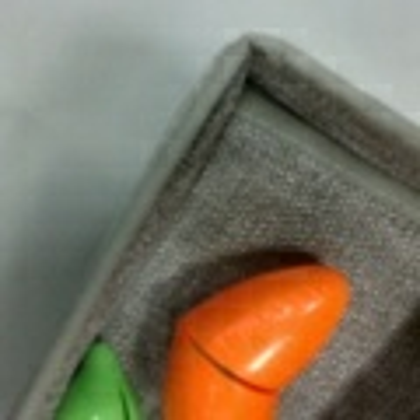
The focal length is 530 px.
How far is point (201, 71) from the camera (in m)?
0.246
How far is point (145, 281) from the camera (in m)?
0.170
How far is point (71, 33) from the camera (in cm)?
23.3
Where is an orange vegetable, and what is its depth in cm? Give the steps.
Position in the image: (257, 341)
Edges: (173, 343), (320, 343)
Apparent size = 320 - 173 = 147 px
True size ≈ 4.2 cm
Distance from the camera = focal length * true size / apparent size = 530 * 4.2 / 147 = 15.1 cm
